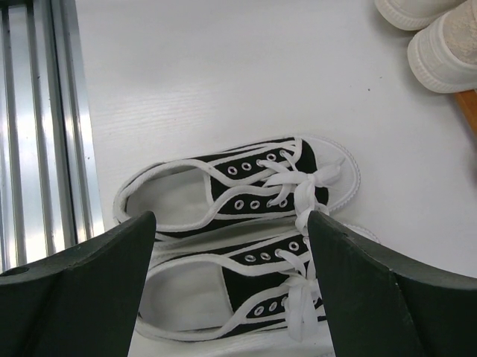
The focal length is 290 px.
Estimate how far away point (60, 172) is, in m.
0.322
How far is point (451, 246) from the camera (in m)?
0.316
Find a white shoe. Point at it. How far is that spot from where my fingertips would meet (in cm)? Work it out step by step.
Where the fingertips would meet: pixel (231, 220), depth ≈ 14.9 cm
White shoe: pixel (443, 50), depth ≈ 29.3 cm
Ahead = object depth - fingertip depth = 29.3 - 14.9 = 14.4 cm
Right of the fingertips ≈ 21.2 cm
Down from the fingertips ≈ -15.3 cm
Distance = sqrt(ahead^2 + right^2 + down^2) = sqrt(14.4^2 + 21.2^2 + (-15.3)^2) = 29.8 cm
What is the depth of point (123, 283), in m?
0.107
